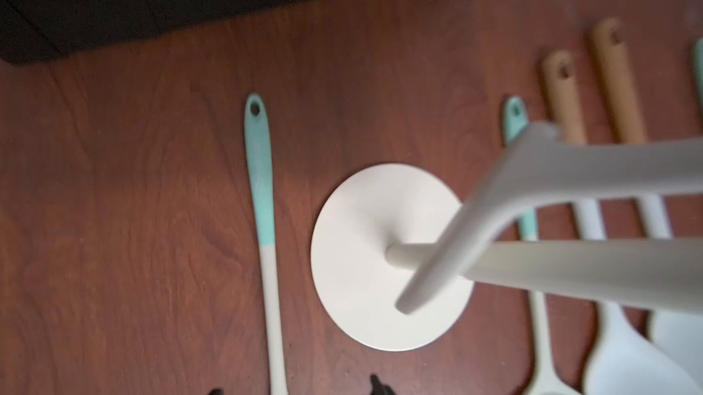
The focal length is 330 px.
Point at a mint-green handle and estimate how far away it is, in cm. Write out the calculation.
Pixel: (256, 117)
Opposite edges: (254, 93), (265, 245)
Span in the image = sqrt((265 - 254)^2 + (245 - 93)^2) = 152 px
Physical span: about 10.9 cm
Depth = focal length * physical span / span in the image = 330 * 10.9 / 152 = 23.7 cm
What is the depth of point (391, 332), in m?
0.263
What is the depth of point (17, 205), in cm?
23.7
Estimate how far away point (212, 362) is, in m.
0.247
